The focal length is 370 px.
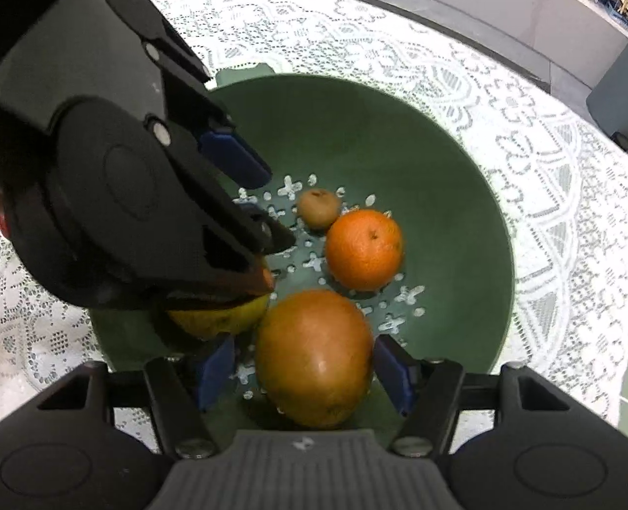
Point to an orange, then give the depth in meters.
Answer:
(363, 249), 0.201 meters

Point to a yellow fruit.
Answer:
(216, 319)

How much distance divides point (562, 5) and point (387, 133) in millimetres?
1328

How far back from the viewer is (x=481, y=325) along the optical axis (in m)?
0.16

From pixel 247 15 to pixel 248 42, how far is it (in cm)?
5.8

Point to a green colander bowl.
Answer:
(434, 179)

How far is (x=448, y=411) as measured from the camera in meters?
0.07

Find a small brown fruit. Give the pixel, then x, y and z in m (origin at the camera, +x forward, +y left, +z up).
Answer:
(319, 208), at (0.226, -0.003, 0.029)

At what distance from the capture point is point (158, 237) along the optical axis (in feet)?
0.23

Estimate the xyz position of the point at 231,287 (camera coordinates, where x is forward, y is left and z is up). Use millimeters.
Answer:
(94, 21, -8)

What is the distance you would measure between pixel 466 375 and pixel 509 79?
0.37m

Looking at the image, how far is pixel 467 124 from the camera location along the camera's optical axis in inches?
11.72

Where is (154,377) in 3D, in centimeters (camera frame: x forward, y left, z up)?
(8.1, 3.9, -3.0)

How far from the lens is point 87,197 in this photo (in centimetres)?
5.3

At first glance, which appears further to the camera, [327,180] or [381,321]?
[327,180]

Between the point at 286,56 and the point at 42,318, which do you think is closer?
the point at 42,318

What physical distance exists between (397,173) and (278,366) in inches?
5.52

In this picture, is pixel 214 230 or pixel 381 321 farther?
pixel 381 321

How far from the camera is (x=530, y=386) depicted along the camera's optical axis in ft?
0.26

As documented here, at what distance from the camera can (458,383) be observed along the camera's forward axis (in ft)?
0.27

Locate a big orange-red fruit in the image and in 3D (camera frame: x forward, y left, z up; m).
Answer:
(315, 356), at (0.127, -0.001, -0.036)

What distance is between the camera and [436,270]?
21.1cm
